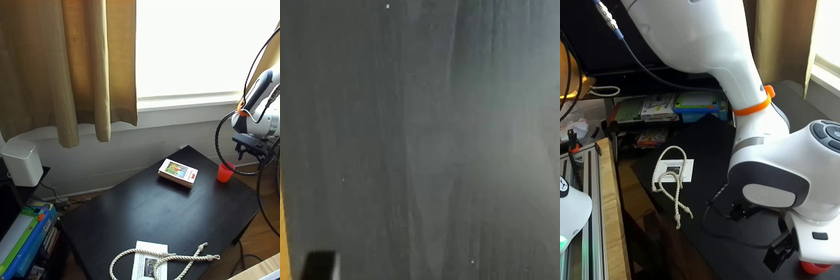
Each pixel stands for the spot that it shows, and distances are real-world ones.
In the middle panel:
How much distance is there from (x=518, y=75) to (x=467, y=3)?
0.157 ft

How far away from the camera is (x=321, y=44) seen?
1.240 feet

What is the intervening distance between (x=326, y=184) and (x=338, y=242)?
39 mm

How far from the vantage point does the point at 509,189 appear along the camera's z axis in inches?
15.49

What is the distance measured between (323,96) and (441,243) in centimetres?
11.3

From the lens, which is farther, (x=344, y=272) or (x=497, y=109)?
(x=344, y=272)

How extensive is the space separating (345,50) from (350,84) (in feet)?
0.06

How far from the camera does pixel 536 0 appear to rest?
364 mm

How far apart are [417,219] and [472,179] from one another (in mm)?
42

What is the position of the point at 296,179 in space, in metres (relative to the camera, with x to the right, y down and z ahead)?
(-0.074, 0.024, 0.401)

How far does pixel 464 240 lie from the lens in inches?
15.92

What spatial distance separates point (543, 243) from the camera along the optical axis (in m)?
0.40

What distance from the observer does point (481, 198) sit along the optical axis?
39.6 cm

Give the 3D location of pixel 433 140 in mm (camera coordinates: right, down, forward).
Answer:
(8, 0, 388)

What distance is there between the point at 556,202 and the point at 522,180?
24 mm

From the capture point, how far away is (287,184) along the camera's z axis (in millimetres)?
403

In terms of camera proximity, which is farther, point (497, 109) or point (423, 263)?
point (423, 263)

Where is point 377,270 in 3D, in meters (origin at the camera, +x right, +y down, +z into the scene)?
(-0.026, 0.082, 0.414)

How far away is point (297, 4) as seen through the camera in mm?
373

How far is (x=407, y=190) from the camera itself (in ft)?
1.31
